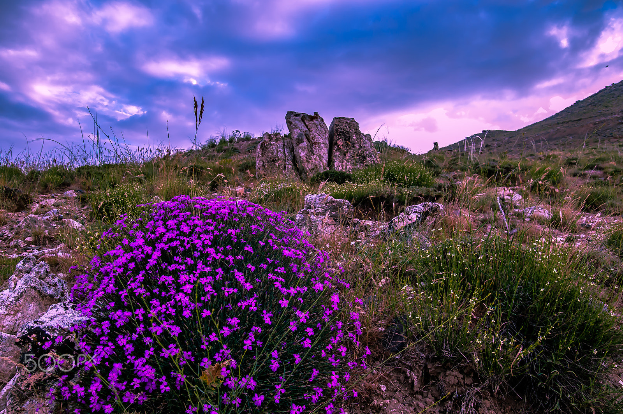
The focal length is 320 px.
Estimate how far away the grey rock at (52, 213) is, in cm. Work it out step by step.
Opposite edges: (42, 217), (63, 216)
Physical size ≈ 39.4 cm
Size in pixels = √((63 - 42)² + (217 - 216)²) = 21 px
Distance = focal length × physical size / size in pixels = 320 × 39.4 / 21 = 600.4 cm
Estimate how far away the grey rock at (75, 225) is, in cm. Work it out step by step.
Opposite edges: (63, 219), (84, 229)
Physical size ≈ 36.5 cm
Size in pixels = √((84 - 63)² + (229 - 219)²) = 23 px
Distance = focal length × physical size / size in pixels = 320 × 36.5 / 23 = 507.8 cm
